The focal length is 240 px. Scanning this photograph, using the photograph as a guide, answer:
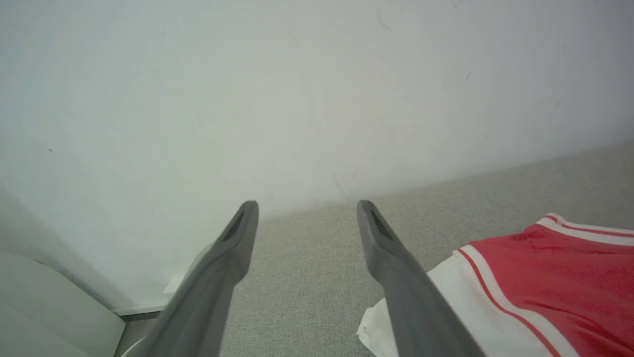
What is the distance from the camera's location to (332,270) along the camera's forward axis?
0.933ft

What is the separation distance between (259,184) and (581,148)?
1.956 feet

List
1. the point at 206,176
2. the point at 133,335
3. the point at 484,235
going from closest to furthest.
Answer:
the point at 484,235, the point at 206,176, the point at 133,335

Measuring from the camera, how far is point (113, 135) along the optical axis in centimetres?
43.6

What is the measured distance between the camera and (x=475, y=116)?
1.297 ft

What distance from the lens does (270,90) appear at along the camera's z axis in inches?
15.26

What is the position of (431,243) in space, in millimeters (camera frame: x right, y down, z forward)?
(132, 80, 276)

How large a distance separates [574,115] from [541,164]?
0.398 feet

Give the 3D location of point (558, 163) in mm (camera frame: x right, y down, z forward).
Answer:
(370, -15, 354)

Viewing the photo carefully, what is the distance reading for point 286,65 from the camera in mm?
367

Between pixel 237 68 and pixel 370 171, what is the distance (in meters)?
0.285

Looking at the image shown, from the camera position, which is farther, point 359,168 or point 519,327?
point 359,168

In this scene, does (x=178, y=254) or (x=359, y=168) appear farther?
(x=178, y=254)

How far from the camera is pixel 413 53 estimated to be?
35.2 centimetres

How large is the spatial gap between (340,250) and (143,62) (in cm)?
40.7

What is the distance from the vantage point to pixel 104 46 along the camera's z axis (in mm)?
359

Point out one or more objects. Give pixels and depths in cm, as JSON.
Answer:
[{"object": "garment", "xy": [544, 277], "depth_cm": 19.9}]

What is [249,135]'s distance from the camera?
43.0cm
